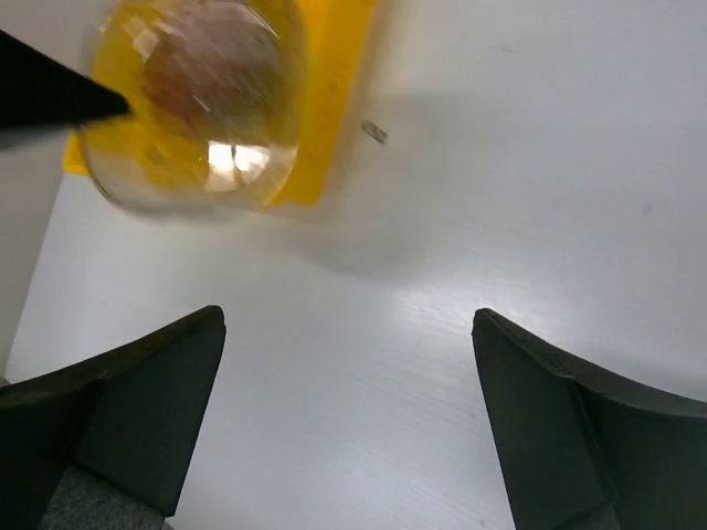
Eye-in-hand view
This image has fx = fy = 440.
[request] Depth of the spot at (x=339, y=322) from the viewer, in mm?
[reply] 340 millimetres
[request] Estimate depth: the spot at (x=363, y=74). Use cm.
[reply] 37.6 centimetres
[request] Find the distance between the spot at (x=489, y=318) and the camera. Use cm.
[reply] 13.0 centimetres
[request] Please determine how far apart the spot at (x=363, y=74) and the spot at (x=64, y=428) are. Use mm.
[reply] 363 millimetres
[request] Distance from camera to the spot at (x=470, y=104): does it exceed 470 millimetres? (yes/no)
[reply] No
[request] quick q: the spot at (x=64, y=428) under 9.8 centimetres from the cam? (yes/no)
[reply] Yes
